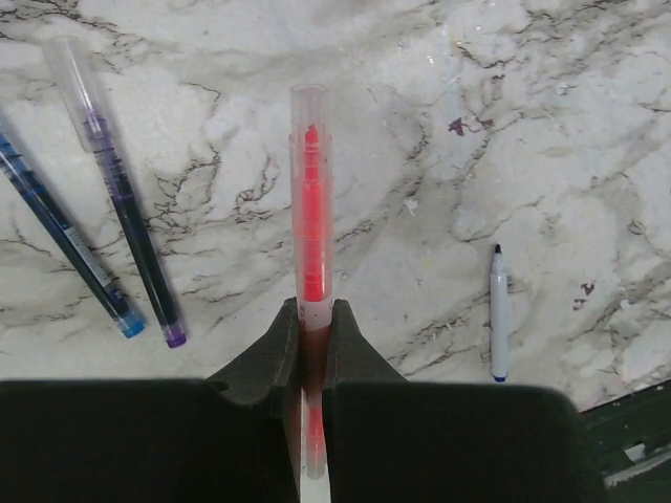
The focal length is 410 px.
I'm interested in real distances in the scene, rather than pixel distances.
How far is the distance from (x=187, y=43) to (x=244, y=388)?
0.535 ft

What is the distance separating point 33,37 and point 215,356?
0.532 ft

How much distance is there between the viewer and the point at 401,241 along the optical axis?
0.22 meters

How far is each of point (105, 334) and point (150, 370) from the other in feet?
0.10

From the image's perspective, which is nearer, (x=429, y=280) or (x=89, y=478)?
(x=89, y=478)

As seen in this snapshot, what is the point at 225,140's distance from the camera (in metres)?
0.19

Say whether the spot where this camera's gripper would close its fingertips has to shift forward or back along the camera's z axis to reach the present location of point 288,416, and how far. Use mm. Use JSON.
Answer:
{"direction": "back", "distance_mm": 76}

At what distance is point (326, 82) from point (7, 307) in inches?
7.19

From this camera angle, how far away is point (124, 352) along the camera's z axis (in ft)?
0.68

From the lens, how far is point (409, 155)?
20.9cm

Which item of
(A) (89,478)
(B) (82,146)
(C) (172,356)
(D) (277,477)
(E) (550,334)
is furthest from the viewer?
(E) (550,334)

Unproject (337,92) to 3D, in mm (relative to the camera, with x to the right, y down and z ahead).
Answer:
(-1, -78, 194)

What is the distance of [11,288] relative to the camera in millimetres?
188

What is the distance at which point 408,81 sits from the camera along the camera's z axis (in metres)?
0.20

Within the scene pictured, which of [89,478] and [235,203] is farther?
[235,203]

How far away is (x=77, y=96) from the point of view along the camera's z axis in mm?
172

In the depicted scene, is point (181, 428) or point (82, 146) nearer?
point (181, 428)

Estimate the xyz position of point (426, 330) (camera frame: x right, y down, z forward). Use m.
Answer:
(0.051, 0.043, 0.240)

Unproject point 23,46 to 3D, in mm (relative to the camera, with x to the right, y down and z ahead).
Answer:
(-128, -85, 165)

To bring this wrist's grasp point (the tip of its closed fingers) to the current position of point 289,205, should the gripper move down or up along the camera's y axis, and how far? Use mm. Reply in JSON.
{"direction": "up", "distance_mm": 44}

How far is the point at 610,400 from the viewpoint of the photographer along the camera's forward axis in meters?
0.29

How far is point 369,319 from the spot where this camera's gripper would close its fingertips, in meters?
0.09

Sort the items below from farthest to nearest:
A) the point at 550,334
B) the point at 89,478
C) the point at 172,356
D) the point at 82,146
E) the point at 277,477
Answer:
the point at 550,334 > the point at 172,356 > the point at 82,146 > the point at 277,477 > the point at 89,478

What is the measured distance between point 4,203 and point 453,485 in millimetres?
219

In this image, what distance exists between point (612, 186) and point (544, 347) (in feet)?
0.35

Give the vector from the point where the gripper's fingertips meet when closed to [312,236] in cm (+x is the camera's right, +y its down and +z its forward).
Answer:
(0.1, -2.4, -5.1)

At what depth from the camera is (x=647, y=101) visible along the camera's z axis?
228 millimetres
